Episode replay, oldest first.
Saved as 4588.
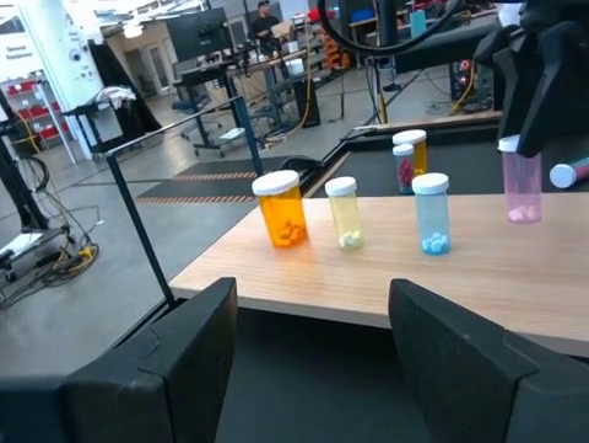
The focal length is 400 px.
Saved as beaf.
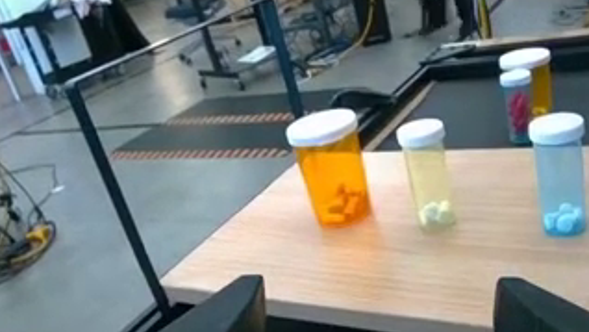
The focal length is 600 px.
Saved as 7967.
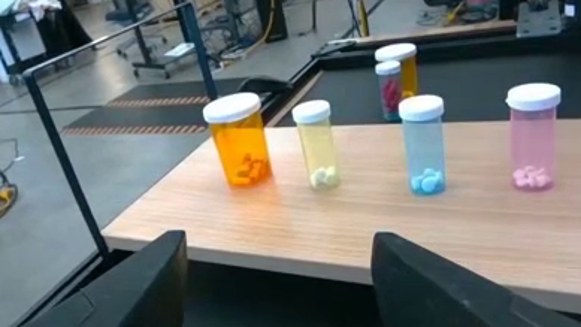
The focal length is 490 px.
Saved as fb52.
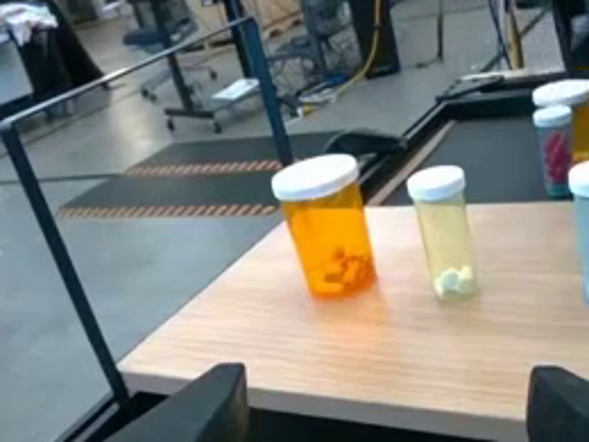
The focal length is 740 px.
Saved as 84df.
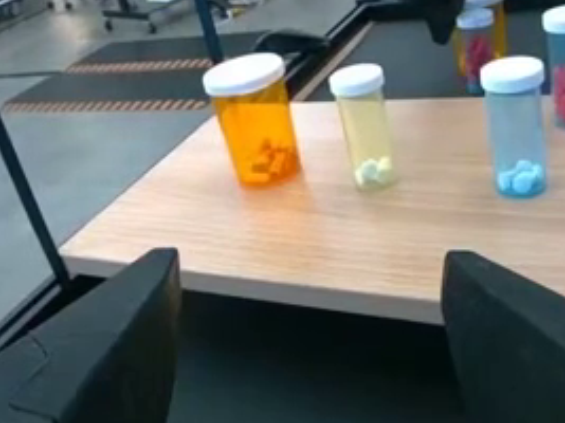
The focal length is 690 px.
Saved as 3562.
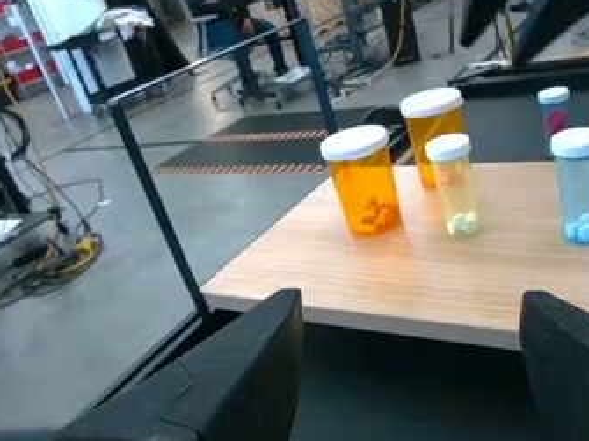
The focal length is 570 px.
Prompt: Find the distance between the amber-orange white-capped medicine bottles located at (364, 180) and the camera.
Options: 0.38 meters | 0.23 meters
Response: 0.38 meters

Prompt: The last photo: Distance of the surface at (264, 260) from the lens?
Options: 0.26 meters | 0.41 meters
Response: 0.41 meters

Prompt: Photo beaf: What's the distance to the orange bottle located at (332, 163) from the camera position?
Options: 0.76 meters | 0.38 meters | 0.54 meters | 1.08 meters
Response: 0.38 meters

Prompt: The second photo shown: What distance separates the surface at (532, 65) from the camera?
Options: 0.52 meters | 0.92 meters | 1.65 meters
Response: 0.52 meters

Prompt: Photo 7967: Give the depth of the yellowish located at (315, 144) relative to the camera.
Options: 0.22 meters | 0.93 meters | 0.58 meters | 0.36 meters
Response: 0.36 meters

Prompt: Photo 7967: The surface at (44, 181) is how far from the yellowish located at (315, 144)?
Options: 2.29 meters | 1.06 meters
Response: 2.29 meters

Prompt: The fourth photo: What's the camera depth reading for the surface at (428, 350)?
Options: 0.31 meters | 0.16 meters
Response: 0.31 meters

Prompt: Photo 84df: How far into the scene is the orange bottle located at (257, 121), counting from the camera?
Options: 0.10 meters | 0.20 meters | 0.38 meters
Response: 0.38 meters

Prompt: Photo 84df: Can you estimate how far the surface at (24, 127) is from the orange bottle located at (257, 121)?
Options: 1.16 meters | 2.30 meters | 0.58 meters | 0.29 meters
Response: 2.30 meters

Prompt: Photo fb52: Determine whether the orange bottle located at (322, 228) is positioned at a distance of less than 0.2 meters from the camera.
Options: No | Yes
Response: No

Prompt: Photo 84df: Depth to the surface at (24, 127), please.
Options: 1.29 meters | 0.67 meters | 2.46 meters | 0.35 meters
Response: 2.46 meters

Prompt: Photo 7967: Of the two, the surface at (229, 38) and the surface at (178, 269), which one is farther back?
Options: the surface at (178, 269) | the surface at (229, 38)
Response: the surface at (229, 38)

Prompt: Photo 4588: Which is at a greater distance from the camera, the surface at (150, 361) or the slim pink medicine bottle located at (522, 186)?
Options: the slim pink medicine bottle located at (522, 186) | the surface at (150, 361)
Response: the slim pink medicine bottle located at (522, 186)

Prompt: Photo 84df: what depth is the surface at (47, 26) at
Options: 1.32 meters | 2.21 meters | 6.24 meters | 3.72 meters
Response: 3.72 meters

